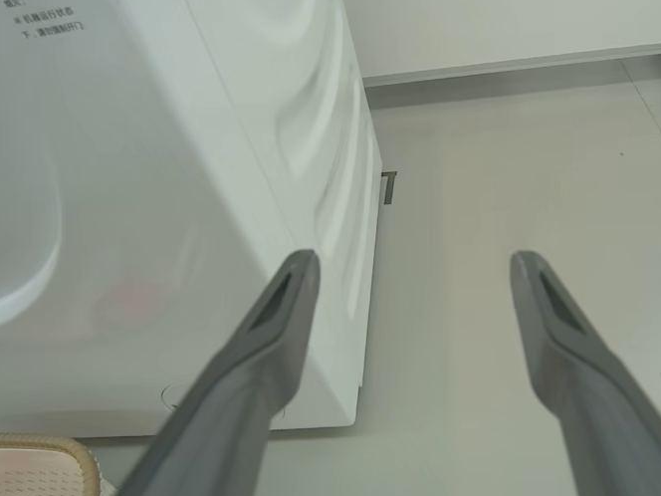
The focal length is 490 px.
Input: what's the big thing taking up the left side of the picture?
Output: it looks like a white washing machine with some printed text near the top.
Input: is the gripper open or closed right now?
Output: it's open, with a wide gap between the two fingers.
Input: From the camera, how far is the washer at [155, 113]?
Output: Somewhere near 24 centimeters.
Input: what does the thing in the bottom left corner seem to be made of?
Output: it looks like a woven or mesh fabric with a braided beige edge.
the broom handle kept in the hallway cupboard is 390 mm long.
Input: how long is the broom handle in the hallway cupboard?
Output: it's 390 mm long.
